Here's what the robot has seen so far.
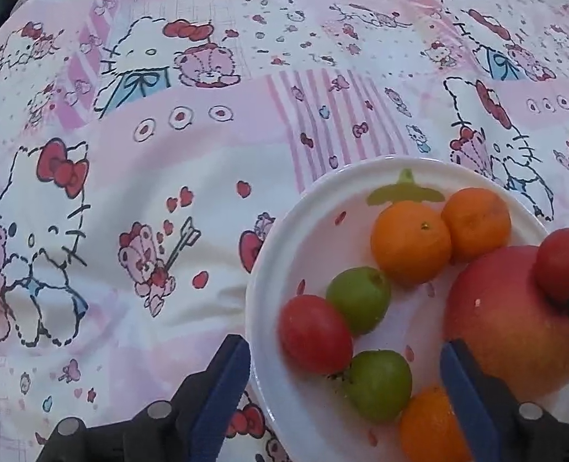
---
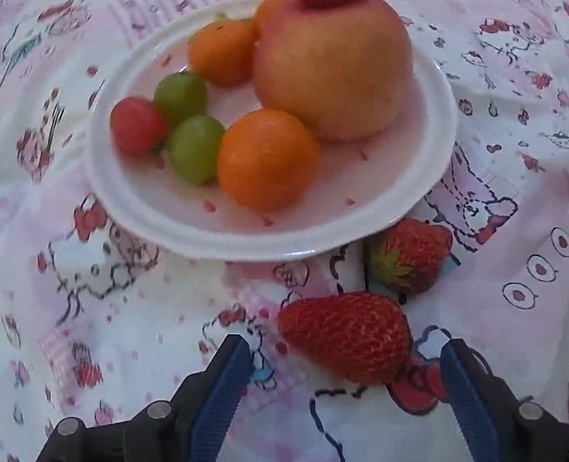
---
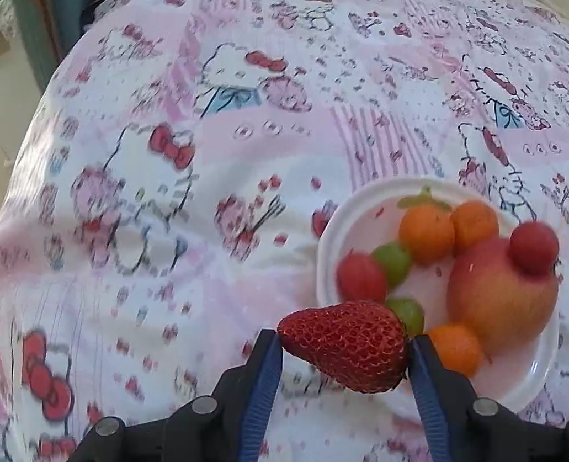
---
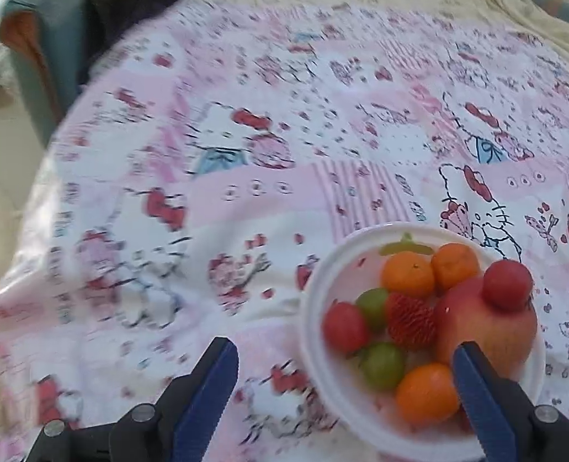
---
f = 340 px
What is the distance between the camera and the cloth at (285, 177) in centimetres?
30.8 cm
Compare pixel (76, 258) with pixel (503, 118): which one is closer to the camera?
pixel (76, 258)
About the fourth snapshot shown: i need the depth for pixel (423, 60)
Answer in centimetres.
49.0 cm
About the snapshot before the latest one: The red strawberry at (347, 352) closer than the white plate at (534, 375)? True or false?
true
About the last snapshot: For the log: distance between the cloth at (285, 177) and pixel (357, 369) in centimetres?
17.8 cm
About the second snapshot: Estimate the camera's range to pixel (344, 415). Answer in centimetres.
11.7 cm
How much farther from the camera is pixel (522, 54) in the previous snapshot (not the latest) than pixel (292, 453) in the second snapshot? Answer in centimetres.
33.2 cm
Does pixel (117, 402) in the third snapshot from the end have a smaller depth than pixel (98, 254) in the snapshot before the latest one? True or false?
true
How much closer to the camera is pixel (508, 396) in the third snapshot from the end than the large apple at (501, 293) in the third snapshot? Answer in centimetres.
10.3 cm
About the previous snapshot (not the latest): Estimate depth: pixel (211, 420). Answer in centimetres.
7.2 cm
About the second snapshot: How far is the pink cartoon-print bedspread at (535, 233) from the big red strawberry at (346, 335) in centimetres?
12.0 cm
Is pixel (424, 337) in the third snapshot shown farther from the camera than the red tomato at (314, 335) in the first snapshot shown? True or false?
false
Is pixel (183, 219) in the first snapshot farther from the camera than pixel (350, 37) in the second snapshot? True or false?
true
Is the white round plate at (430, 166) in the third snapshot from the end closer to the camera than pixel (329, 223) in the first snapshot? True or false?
true
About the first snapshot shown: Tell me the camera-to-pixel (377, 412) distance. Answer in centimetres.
12.9 cm
